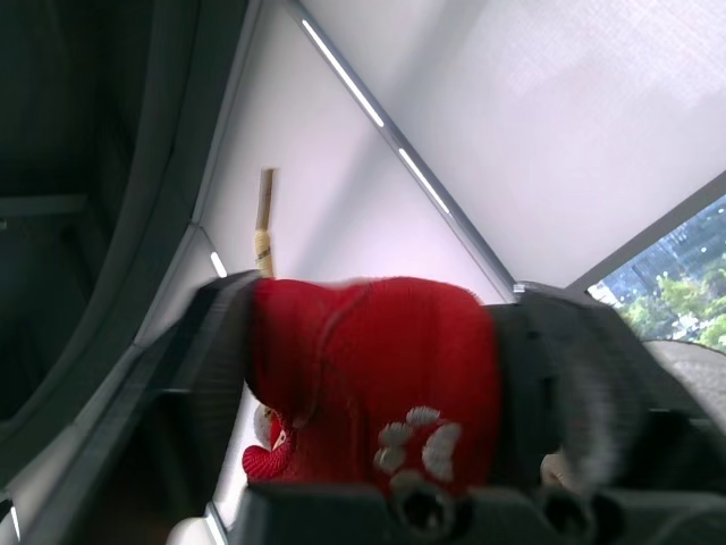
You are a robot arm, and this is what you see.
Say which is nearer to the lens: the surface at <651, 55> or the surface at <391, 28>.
surface at <651, 55>
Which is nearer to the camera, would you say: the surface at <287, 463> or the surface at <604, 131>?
surface at <287, 463>
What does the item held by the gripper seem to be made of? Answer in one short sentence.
It seems to be made of soft fabric.
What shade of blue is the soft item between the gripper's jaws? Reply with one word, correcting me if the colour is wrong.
Red
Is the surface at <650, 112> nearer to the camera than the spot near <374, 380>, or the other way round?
spot near <374, 380>
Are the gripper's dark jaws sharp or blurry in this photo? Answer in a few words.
Blurry and out of focus
